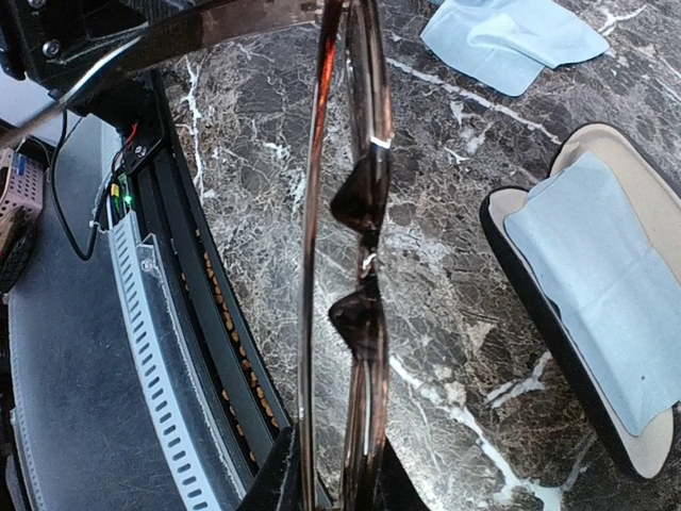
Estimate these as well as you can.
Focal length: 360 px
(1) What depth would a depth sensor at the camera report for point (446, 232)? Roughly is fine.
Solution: 205 mm
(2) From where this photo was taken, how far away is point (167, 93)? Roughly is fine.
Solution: 395 mm
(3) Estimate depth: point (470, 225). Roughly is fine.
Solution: 200 mm
